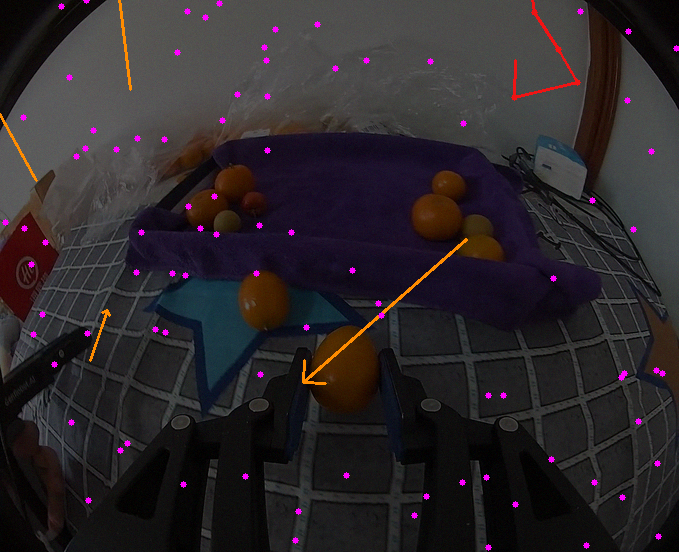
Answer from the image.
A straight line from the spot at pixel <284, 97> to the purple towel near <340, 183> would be two hundred twenty-one millimetres long.
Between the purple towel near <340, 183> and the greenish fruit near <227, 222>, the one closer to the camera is the greenish fruit.
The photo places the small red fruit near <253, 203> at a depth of two hundred twelve millimetres.
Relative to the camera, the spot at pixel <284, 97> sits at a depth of three hundred twenty millimetres.
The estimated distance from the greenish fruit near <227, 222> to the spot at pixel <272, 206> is fifty-three millimetres.
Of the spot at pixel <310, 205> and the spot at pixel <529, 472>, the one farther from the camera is the spot at pixel <310, 205>.
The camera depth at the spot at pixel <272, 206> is two hundred thirty-two millimetres.
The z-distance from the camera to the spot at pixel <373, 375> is one hundred three millimetres.
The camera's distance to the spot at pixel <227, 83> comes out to three hundred twenty-eight millimetres.
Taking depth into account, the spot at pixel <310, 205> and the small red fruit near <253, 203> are fifty-one millimetres apart.
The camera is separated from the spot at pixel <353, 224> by two hundred seven millimetres.
